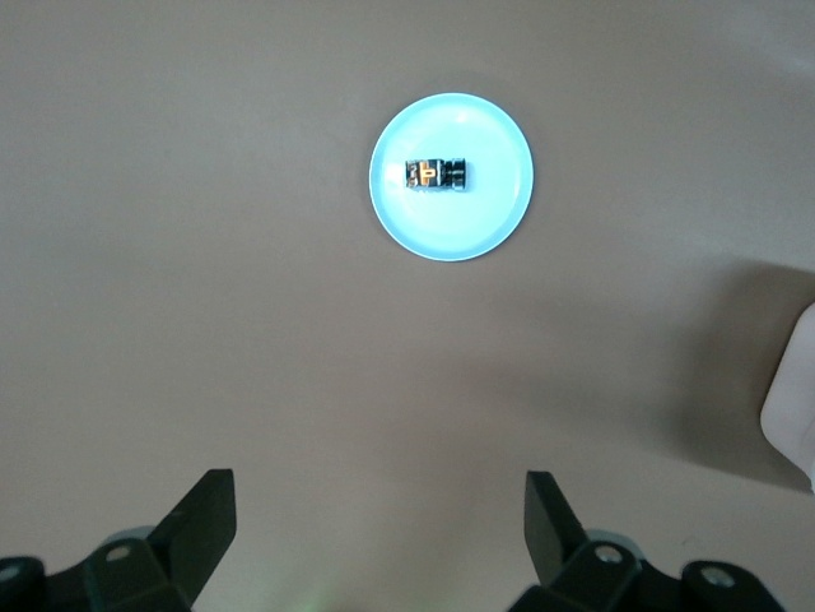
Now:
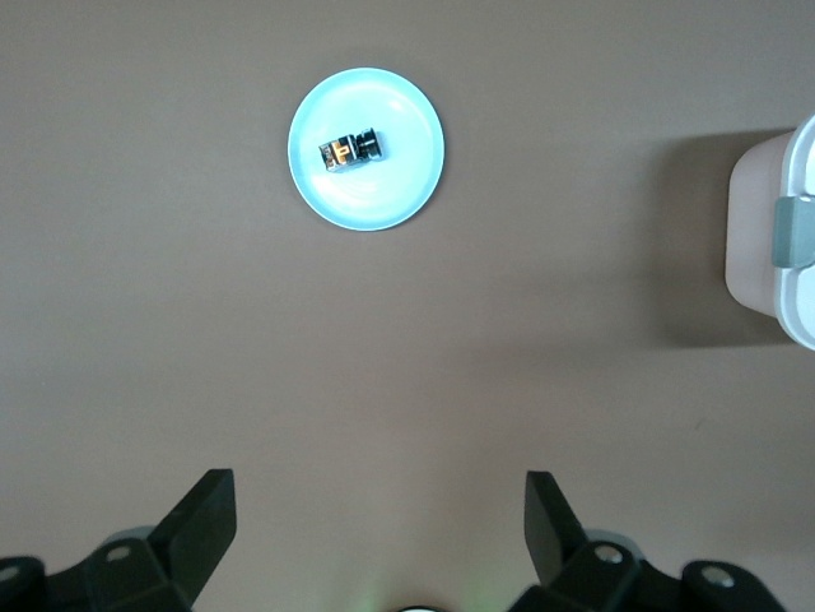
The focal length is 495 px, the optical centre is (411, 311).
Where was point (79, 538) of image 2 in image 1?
[48, 462]
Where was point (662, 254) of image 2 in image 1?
[707, 368]
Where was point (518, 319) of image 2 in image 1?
[546, 387]
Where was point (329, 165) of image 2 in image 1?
[410, 182]
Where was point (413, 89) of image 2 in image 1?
[516, 131]
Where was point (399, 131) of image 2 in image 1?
[489, 169]
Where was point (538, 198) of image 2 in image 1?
[603, 277]
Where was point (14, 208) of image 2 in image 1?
[80, 123]
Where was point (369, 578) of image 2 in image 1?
[320, 586]
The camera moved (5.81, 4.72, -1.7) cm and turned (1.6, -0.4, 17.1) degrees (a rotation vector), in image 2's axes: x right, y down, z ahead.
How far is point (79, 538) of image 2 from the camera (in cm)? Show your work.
Same point in image 1: (48, 462)
Lens distortion: small
Without the rotation = (48, 462) rotated by (-1.6, 0.4, -17.1) degrees = (112, 577)
Disparity in y = 577 − 538 = 39 px
Pixels from centre = 577 − 311 = 266 px
Depth = (focal length × move down − pixels from centre × move ahead) / disparity = (495 × 4.72 − 266 × (-1.7)) / 39 = (2336.4 − (-452.2)) / 39 = 2788.6 / 39 = 71.5 cm
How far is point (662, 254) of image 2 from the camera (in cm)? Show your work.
Same point in image 1: (707, 368)
Lens distortion: small
Without the rotation = (707, 368) rotated by (-1.6, 0.4, -17.1) degrees = (718, 291)
Disparity in x = 718 − 662 = 56 px
Pixels from centre = 718 − 411 = 307 px
Depth = (focal length × move right − pixels from centre × move ahead) / disparity = (495 × 5.81 − 307 × (-1.7)) / 56 = (2875.95 − (-521.9)) / 56 = 3397.85 / 56 = 60.7 cm
